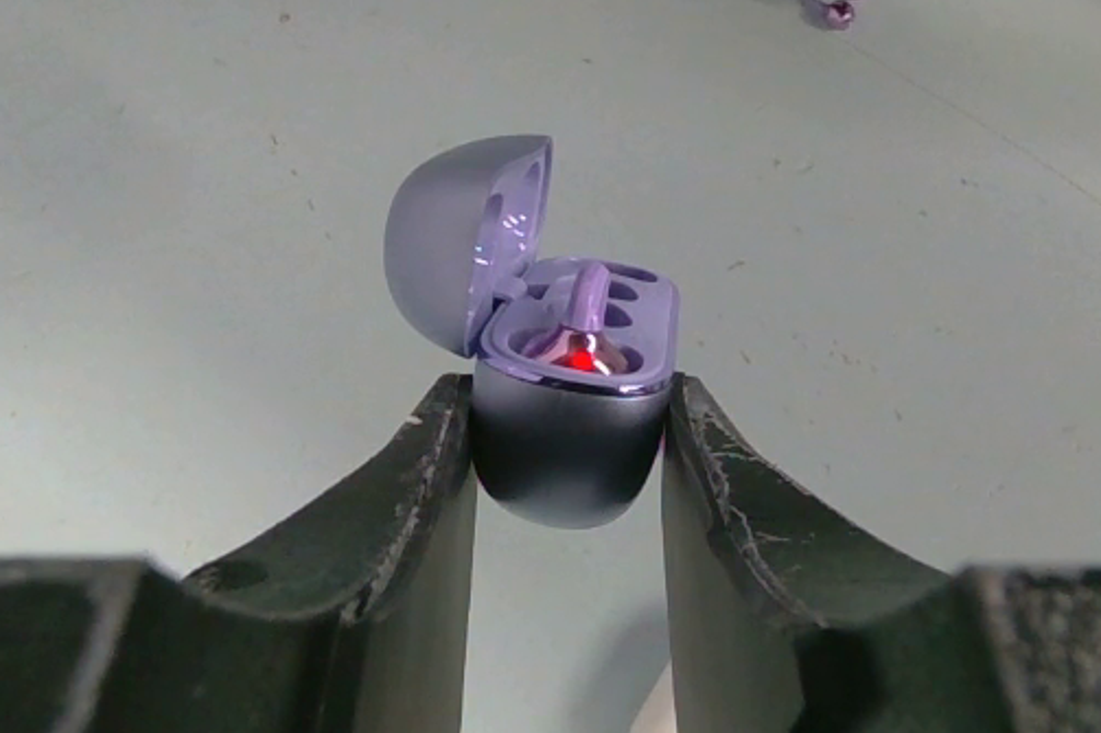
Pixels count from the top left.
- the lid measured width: 0.8 in
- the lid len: 1.2 in
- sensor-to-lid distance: 5.0 in
